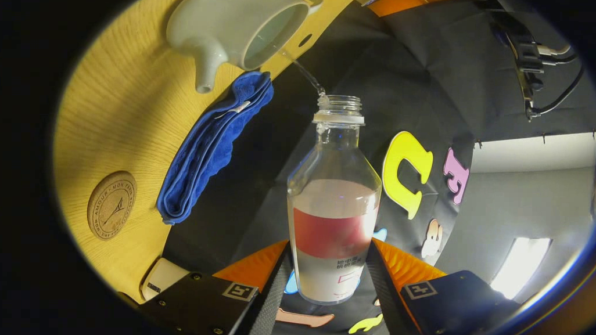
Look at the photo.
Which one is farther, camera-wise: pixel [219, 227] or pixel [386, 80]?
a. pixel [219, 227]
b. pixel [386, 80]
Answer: b
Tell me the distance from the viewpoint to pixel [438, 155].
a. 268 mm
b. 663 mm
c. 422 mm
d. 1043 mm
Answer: b
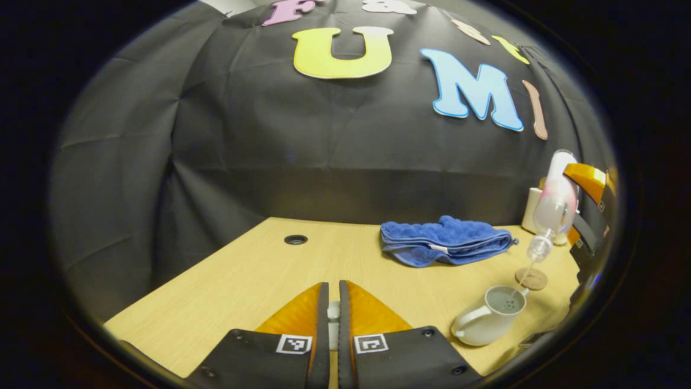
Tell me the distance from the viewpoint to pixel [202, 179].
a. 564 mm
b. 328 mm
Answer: a
